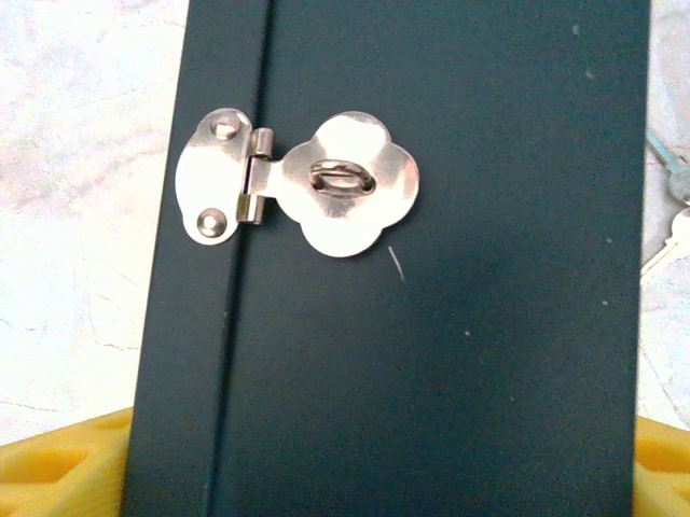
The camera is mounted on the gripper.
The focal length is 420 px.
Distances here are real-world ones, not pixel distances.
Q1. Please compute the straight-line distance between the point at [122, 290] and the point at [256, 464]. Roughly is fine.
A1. 22 centimeters

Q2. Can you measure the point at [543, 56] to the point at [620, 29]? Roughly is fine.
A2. 1 centimeter

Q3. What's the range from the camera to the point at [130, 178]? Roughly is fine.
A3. 26 centimeters

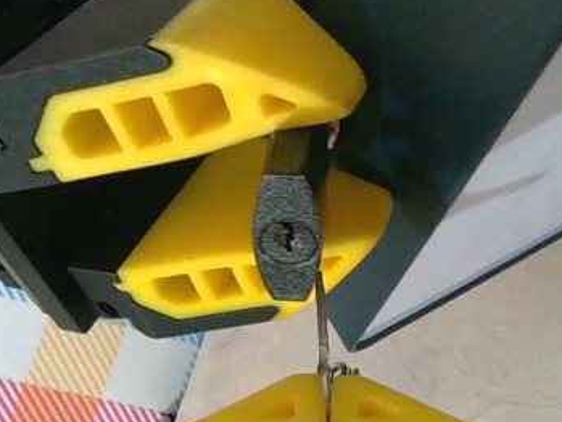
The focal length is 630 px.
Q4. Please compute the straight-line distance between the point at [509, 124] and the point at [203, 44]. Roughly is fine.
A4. 6 centimeters

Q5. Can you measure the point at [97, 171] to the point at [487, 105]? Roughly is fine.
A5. 8 centimeters

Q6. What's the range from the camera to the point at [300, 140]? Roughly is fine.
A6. 12 centimeters

